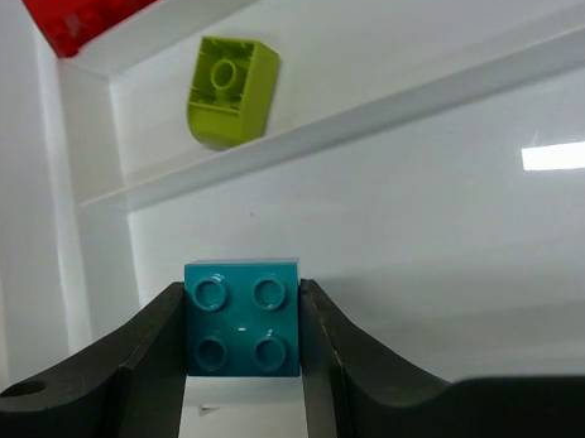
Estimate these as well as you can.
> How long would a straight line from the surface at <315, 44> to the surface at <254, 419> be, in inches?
The distance is about 7.0 in.
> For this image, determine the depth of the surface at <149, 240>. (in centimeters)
The surface at <149, 240> sits about 26.6 cm away.
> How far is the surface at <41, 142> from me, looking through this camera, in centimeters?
31.1 cm from the camera.
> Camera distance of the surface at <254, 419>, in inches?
Looks like 9.3 in.
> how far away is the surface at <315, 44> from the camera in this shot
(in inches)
It's about 8.9 in away.
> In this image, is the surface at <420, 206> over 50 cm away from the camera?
No.
